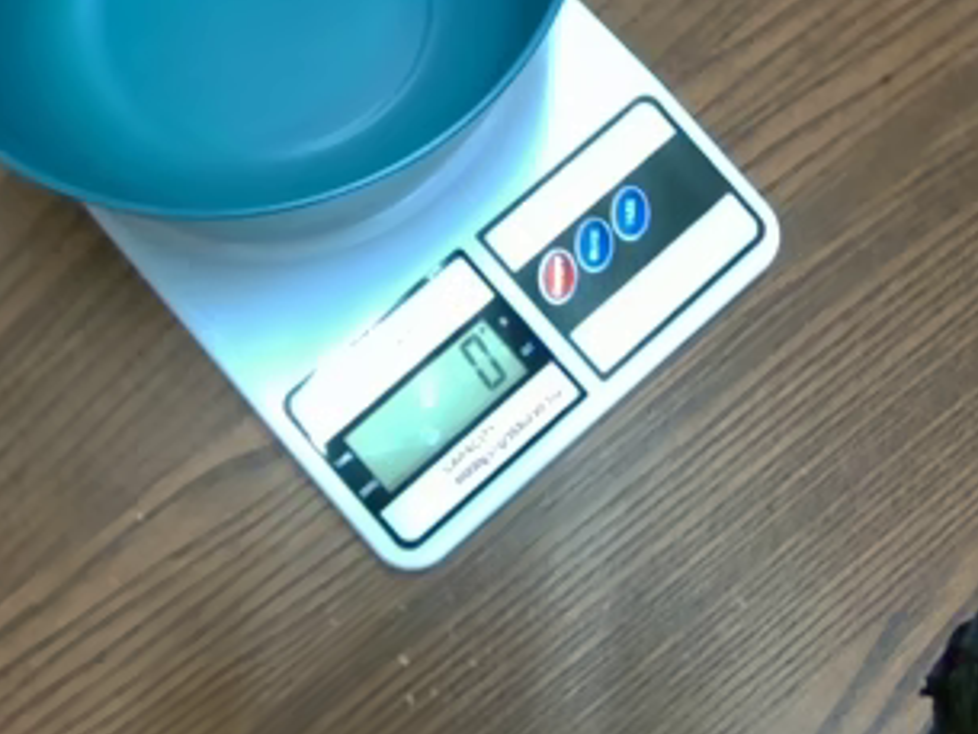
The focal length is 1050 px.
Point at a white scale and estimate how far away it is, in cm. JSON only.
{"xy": [428, 331], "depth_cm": 29.7}
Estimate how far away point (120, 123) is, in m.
0.29
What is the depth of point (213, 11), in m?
0.30
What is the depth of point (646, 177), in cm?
30.6
